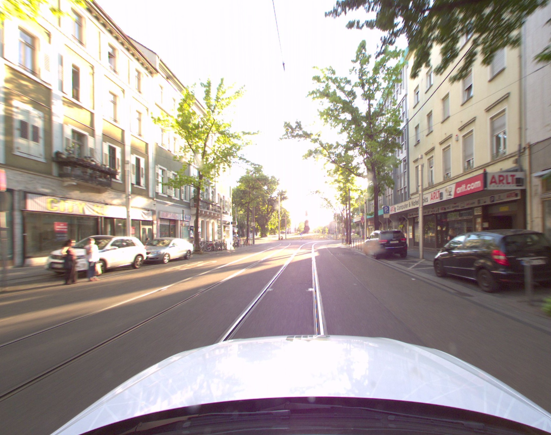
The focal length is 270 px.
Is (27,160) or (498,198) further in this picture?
(27,160)

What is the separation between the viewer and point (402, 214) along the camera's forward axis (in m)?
25.3

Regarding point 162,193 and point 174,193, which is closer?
point 162,193

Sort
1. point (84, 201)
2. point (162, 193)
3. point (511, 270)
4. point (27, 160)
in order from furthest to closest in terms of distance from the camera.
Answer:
point (162, 193) > point (84, 201) > point (27, 160) > point (511, 270)

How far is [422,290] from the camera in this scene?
6.88 m

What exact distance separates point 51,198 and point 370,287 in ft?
53.7

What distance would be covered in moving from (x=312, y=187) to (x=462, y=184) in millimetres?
67173

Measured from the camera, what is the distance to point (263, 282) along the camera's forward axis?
873 cm

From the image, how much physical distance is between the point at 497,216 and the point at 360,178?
10.7 meters

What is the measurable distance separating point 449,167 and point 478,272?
45.1 feet

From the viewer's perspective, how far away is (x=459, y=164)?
16.2 m

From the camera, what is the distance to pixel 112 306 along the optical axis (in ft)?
20.6

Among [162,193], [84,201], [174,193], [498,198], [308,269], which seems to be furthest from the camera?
[174,193]

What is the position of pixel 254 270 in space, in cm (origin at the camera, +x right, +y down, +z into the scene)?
(-85, 228, 1158)

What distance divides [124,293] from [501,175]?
14.8 metres

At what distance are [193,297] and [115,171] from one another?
15.3 metres

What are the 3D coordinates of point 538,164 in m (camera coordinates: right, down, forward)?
(10.91, -2.19, 10.22)

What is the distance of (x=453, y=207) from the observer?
54.9ft

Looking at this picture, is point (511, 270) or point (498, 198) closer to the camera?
point (511, 270)

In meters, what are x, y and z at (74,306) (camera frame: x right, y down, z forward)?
(-4.42, 1.99, 6.45)

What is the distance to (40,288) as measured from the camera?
9.06m

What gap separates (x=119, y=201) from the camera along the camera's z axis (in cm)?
2023

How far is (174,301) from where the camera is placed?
6583 millimetres
